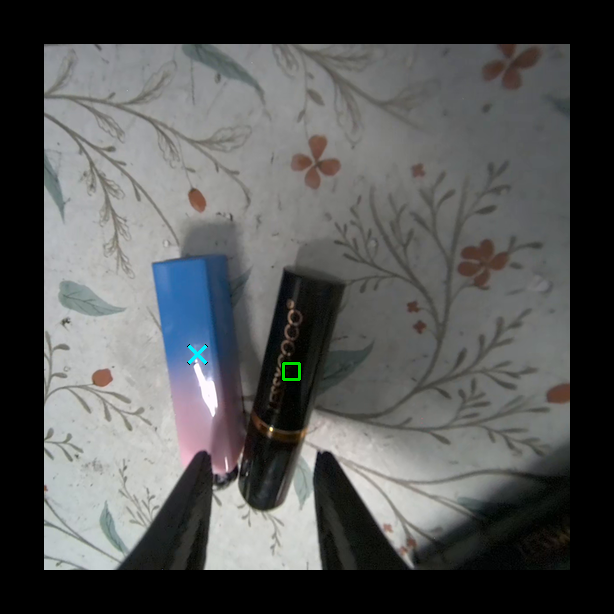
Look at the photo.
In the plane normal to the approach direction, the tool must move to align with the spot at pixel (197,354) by 22 mm left and 33 mm up.
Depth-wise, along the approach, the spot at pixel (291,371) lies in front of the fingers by 7 mm.
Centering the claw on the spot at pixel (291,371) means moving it 7 mm right and 31 mm up.
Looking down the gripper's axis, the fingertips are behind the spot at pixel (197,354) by 13 mm.
